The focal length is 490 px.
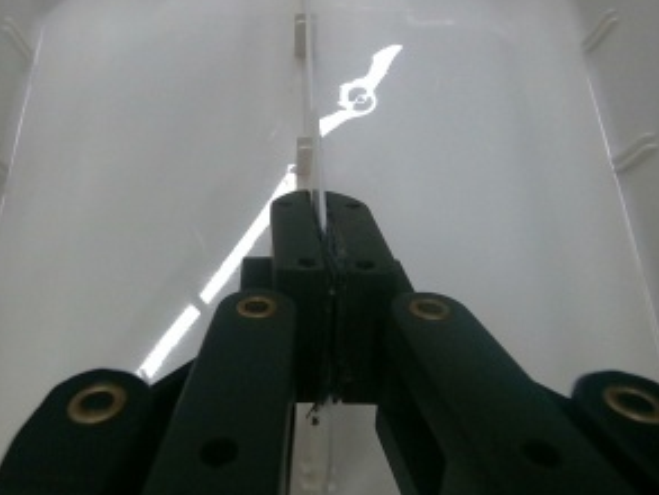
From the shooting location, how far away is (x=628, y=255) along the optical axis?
173 mm

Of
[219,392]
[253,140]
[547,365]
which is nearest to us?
[219,392]

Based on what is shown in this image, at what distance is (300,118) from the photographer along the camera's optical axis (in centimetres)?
18.4

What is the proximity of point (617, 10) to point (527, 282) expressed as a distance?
10.5 cm

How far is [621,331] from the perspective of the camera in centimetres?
16.2

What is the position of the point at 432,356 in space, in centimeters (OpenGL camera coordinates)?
(1.4, -1.5, -7.0)

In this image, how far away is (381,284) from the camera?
0.088 metres

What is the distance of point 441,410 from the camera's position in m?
0.064

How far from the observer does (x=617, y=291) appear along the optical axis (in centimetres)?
16.9

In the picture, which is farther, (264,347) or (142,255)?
(142,255)

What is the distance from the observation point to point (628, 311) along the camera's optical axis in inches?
6.51

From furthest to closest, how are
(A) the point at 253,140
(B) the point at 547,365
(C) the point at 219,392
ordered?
(A) the point at 253,140
(B) the point at 547,365
(C) the point at 219,392

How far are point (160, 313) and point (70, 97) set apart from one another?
0.096 m

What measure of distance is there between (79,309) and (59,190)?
47mm

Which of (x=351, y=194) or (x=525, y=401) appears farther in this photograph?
(x=351, y=194)

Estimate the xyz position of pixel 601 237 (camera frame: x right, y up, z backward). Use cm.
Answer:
(9.2, 0.4, -17.4)

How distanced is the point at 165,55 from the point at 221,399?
0.171m

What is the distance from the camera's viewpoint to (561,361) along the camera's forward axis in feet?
0.514

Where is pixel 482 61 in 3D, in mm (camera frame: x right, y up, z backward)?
(58, 72, -193)

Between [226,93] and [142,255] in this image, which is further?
[226,93]

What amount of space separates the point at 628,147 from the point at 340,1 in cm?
12.0

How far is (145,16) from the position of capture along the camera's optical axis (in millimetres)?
195

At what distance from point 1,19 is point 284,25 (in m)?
0.108
